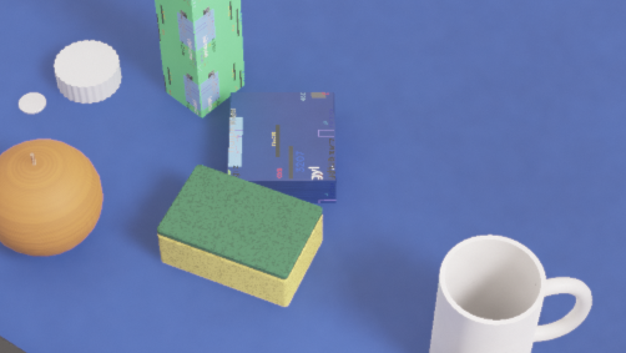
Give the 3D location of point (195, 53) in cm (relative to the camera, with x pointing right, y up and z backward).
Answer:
(-8.4, 8.8, -99.0)

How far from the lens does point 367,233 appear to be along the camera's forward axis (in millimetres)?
982

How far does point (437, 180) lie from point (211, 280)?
0.18 metres

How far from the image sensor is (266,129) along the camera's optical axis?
1004 millimetres

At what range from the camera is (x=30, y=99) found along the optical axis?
1.05 m

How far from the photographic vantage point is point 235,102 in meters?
1.02

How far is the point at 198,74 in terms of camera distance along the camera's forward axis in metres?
1.01

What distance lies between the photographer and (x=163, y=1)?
976 mm

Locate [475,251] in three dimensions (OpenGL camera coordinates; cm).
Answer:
(10.3, -4.7, -87.2)

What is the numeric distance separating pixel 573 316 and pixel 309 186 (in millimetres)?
211

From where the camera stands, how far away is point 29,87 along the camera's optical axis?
3.494ft

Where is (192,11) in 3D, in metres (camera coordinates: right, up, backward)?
(-0.083, 0.114, -0.957)

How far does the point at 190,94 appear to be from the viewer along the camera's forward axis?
1.03 metres

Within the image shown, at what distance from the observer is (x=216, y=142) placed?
3.388 feet
